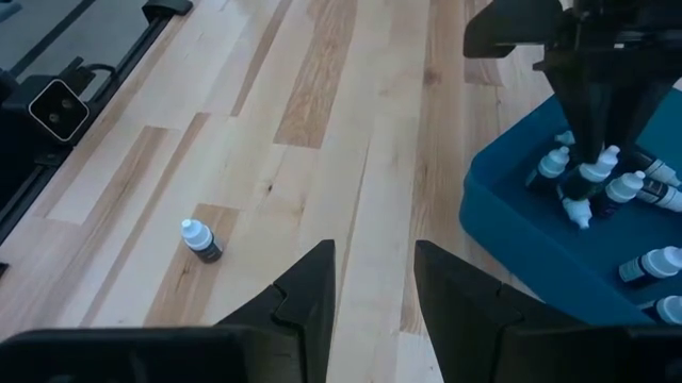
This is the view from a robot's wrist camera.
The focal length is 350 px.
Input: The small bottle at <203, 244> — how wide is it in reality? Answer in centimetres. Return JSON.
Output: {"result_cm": 1.8}
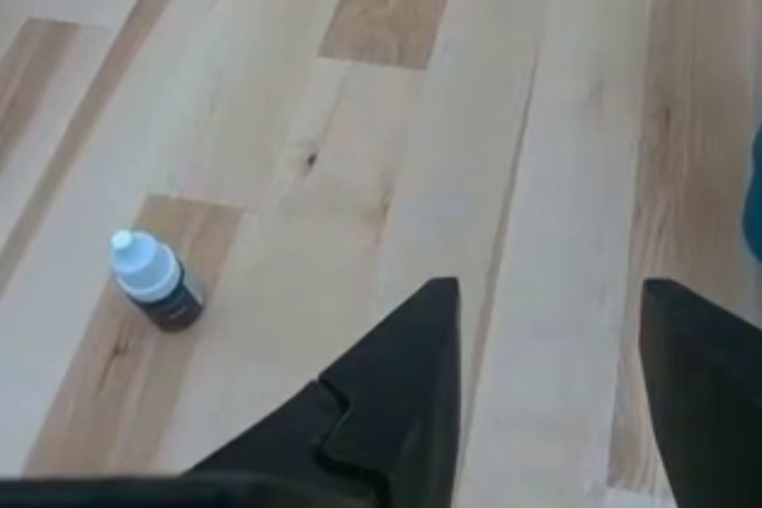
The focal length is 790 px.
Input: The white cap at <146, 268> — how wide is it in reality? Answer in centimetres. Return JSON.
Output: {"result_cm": 2.0}
